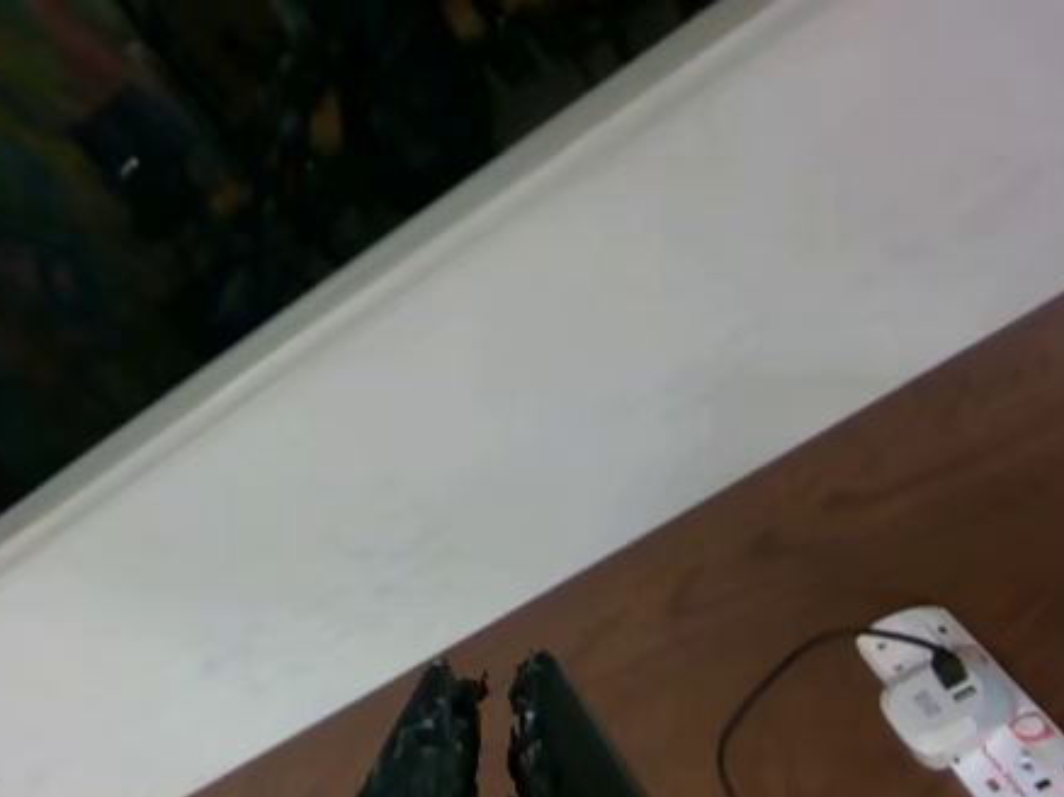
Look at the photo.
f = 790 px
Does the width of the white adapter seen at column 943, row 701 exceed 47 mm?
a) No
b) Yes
b

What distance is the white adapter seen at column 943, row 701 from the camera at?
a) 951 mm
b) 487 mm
b

